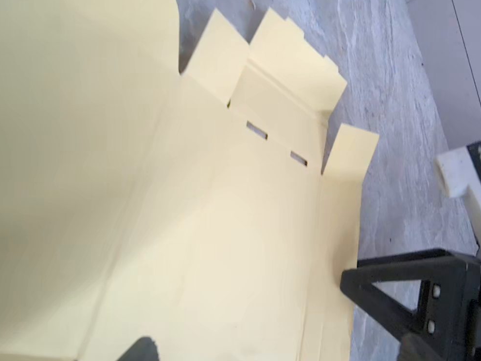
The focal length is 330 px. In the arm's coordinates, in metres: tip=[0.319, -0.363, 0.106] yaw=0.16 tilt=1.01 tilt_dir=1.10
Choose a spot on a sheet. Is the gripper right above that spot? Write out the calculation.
Sheet: at (80, 157)
Going straight down, the gripper lands at: (138, 321)
Gap right in the picture ≈ -0.036 m
Gap up in the picture ≈ 0.071 m
Picture right, in the arm's axes = (cos(yaw), sin(yaw)) = (cos(0.16), sin(0.16)) = (0.987, 0.159)
Picture up, in the arm's axes = (-sin(yaw), cos(yaw)) = (-0.159, 0.987)
Move = gap right × picture right + gap up × picture up = -0.036 × (0.987, 0.159) + 0.071 × (-0.159, 0.987) = (-0.047, 0.064) m
Target = tip + move = (0.319, -0.363) + (-0.047, 0.064) = (0.272, -0.299) m
Distance to move = √((-0.047)² + 0.064²) = 0.079 m
Lined up (within 0.02 m)? 0.079 ≥ 0.02, so no
